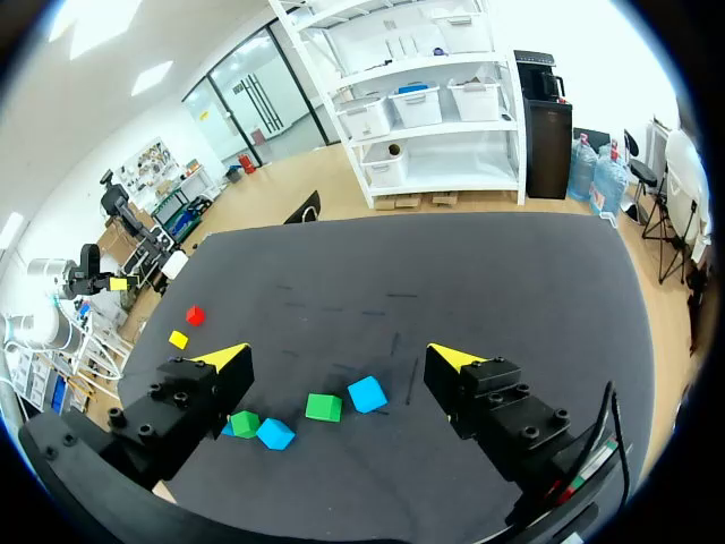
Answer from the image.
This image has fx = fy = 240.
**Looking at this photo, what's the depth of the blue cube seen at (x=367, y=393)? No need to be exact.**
9 inches.

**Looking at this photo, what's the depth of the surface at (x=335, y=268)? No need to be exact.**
16 inches.

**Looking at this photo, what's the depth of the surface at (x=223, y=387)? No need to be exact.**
3 inches.

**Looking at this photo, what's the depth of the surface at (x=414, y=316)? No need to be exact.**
12 inches.

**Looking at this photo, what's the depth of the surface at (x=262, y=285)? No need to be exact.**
18 inches.

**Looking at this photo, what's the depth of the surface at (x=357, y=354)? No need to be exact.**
12 inches.

